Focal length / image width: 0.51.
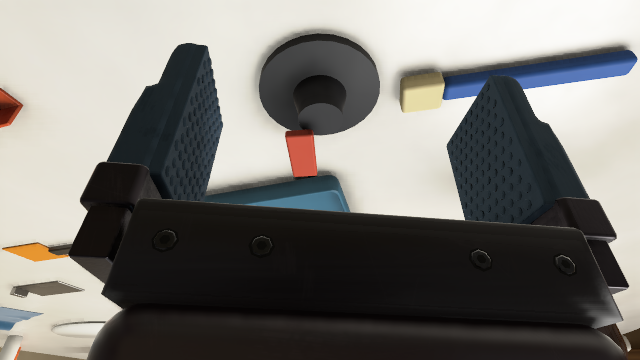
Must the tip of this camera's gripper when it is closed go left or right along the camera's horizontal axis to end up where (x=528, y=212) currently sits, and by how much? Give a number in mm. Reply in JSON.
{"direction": "right", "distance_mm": 48}

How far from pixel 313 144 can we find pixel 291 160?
0.024 meters

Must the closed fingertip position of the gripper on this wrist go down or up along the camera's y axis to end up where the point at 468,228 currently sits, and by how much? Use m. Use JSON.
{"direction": "down", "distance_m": 0.040}

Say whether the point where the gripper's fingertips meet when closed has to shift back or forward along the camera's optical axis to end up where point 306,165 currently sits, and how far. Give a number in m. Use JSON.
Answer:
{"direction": "forward", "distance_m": 0.134}

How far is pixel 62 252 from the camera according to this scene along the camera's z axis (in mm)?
476

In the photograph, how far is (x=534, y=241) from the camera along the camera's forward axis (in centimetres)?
7.1

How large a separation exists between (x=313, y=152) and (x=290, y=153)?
0.017m

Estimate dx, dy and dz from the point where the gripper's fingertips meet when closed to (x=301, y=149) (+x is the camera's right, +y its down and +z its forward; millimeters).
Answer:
(-23, 7, 118)

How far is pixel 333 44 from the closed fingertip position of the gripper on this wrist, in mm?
107

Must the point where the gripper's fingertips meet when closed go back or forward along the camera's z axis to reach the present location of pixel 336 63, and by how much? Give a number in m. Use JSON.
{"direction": "forward", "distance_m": 0.100}

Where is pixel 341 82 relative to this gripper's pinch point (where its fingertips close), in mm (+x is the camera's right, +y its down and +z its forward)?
(6, -40, 113)

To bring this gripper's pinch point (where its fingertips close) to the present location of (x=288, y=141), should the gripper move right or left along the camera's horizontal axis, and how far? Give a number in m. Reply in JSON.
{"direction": "left", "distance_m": 0.032}

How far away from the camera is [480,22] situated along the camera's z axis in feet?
0.710

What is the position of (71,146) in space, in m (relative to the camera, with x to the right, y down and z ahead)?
(-0.224, -0.030, 0.303)

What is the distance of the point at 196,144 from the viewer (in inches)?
4.13

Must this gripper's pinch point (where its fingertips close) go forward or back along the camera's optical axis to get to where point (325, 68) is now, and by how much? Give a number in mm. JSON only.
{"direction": "forward", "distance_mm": 103}

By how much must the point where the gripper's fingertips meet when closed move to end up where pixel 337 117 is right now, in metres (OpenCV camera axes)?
(0.003, -0.014, 0.108)

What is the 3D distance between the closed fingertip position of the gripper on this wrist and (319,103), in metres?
0.099

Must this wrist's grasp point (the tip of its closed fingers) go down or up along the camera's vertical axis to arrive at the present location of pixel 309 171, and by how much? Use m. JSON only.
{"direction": "down", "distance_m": 0.023}

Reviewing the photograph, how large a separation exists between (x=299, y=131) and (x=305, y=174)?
46 millimetres
